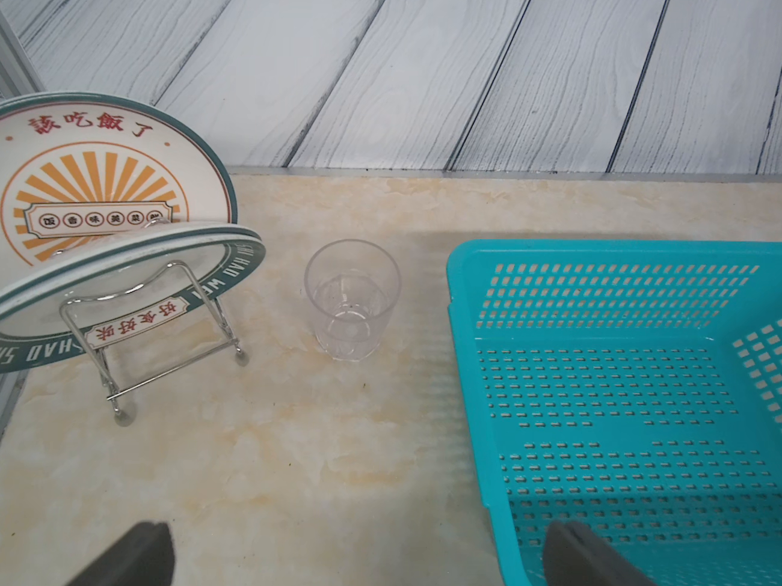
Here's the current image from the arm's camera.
Question: What distance lies between the green-rimmed plate at x=57, y=170 and the tips of the gripper, in cm? Answer in a sentence.
Answer: The Euclidean distance from the gripper fingertips to the green-rimmed plate at x=57, y=170 is 29.2 cm.

